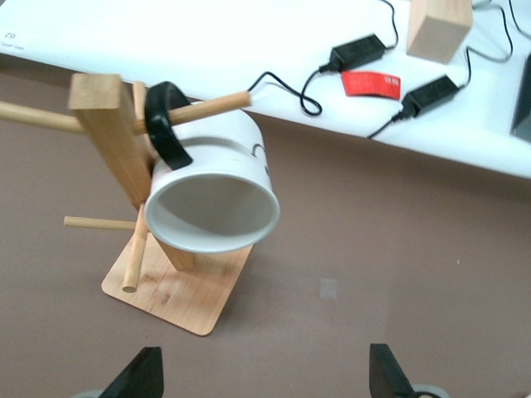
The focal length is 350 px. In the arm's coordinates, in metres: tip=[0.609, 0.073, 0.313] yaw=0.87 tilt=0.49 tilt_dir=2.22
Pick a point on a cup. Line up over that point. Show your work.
Cup: pixel (211, 203)
Going straight down, the gripper lands at: (256, 360)
Error right in the picture: about -0.043 m
Error up in the picture: about 0.117 m
Picture right, in the arm's axes = (cos(yaw), sin(yaw)) = (cos(0.87), sin(0.87)) = (0.645, 0.764)
Picture up, in the arm's axes = (-sin(yaw), cos(yaw)) = (-0.764, 0.645)
Move = error right * picture right + error up * picture up = -0.043 * (0.645, 0.764) + 0.117 * (-0.764, 0.645) = (-0.117, 0.043) m
New position = tip + move = (0.609, 0.073) + (-0.117, 0.043) = (0.492, 0.116) m
Length of the move = sqrt((-0.117)^2 + 0.043^2) = 0.125 m
Lined up to begin with (within 0.02 m)? 0.125 >= 0.02, so no
